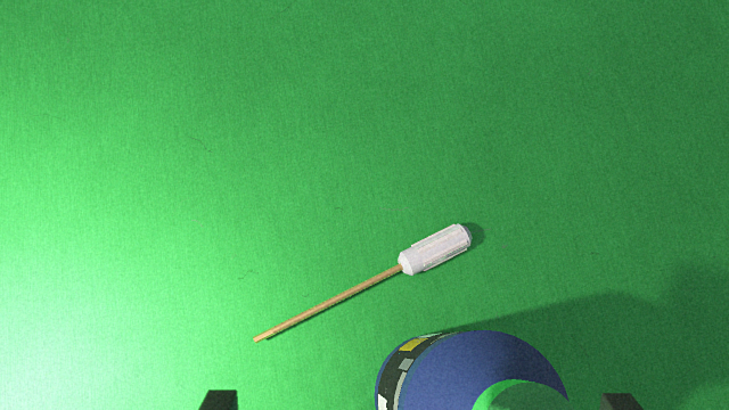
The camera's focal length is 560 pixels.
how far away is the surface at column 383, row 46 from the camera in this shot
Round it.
Roughly 13 in.
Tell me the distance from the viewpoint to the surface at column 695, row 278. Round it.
Roughly 12 in.
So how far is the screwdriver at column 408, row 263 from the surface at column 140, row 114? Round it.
Roughly 7 in.
